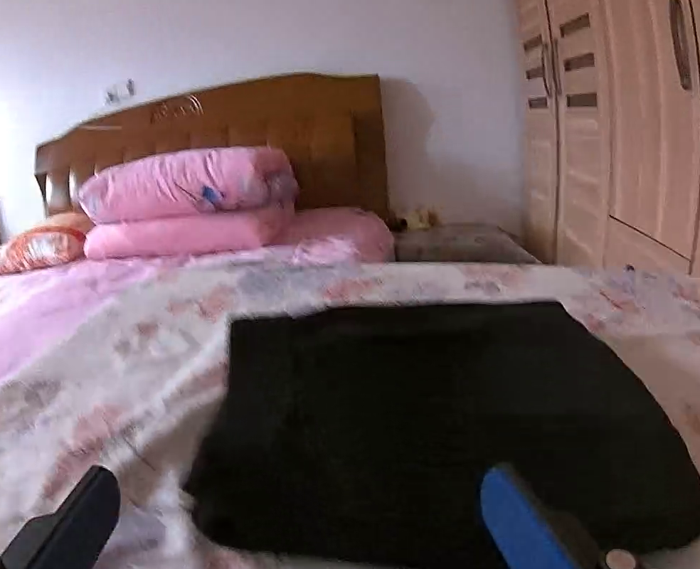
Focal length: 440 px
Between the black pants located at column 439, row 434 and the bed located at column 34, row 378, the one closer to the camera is the black pants.
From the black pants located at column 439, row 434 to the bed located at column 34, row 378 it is 46.1 cm.
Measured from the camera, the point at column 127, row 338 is 49.9 cm away.
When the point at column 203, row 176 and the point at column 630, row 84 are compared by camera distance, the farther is the point at column 203, row 176.
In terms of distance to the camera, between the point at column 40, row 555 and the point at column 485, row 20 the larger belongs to the point at column 485, row 20.
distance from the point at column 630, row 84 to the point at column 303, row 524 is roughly 116.0 cm
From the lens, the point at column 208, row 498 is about 18.9 cm away.
